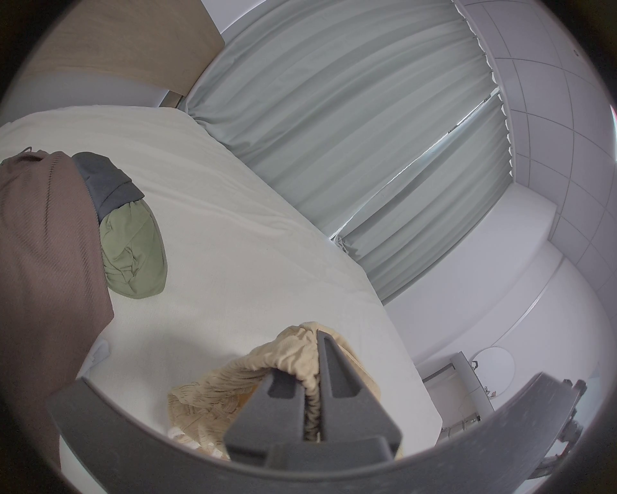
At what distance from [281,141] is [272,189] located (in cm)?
31.3

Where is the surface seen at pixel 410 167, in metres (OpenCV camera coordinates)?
(0.809, -0.633, 1.114)

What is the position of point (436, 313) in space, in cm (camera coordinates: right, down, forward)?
(147.4, 76.4, 155.3)

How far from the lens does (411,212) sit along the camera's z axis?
132.3cm

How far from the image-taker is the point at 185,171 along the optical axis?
38.3cm

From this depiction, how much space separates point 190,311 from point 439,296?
7.443 feet

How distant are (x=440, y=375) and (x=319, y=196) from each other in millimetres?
2629

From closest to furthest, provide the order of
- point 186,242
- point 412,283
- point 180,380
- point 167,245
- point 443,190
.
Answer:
point 180,380 < point 167,245 < point 186,242 < point 443,190 < point 412,283

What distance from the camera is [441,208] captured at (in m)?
1.367

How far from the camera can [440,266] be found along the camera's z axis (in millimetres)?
1741

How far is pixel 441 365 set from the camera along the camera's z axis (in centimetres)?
152.4

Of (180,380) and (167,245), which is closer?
(180,380)

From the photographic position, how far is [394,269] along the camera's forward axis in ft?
5.680

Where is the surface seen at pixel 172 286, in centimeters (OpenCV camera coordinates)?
(-19.8, 5.7, 19.7)

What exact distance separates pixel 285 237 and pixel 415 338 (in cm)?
196.1

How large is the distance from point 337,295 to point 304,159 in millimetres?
855

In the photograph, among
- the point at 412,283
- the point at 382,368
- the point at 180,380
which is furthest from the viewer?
the point at 412,283

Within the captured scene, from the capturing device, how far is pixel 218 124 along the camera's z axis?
0.776 metres

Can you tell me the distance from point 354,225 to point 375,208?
221 millimetres

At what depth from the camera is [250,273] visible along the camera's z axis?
35.4cm

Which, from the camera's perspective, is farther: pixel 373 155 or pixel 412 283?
pixel 412 283

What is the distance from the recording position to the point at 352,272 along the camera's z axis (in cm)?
117.8

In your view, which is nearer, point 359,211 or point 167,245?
point 167,245
